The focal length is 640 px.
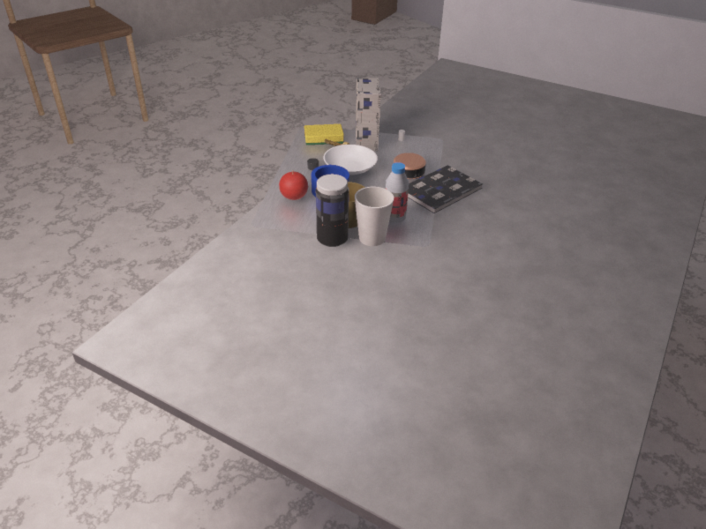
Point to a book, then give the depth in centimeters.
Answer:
(442, 189), 160.8 centimeters

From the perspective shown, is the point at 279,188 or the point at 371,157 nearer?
the point at 279,188

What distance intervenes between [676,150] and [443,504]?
135.1 centimetres

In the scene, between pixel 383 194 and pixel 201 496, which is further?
pixel 201 496

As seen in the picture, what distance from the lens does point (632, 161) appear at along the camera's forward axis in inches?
69.34

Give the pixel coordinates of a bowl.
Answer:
(351, 158)

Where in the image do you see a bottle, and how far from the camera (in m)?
[399, 192], 1.462 m

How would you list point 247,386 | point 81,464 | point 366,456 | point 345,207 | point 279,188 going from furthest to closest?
point 81,464, point 279,188, point 345,207, point 247,386, point 366,456

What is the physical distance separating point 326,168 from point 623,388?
865 mm

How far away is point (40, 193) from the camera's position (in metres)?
2.675

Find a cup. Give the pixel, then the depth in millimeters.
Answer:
[373,217], 1380 millimeters

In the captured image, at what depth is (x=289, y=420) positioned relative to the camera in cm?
106.8

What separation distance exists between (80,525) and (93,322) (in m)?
0.726

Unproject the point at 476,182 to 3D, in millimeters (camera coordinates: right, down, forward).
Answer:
(315, -209, 1634)

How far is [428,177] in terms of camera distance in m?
1.650

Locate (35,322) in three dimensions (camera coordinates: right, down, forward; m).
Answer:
(-1.035, 0.189, 2.086)

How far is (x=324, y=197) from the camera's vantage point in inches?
53.24

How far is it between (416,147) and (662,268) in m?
0.722

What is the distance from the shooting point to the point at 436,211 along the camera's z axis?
5.089 feet

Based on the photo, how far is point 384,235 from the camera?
143.7 centimetres

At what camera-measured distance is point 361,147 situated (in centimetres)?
173.6
